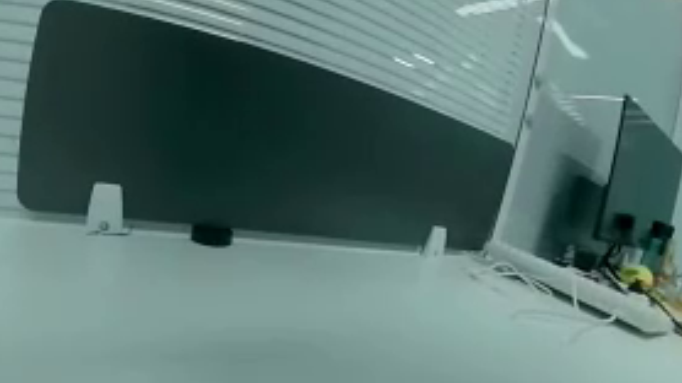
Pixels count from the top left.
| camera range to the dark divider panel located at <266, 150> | 0.465 m. |
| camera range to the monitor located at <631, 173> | 0.786 m. |
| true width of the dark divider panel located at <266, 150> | 0.236 m. |
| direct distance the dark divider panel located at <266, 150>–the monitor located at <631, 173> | 0.893 m. |
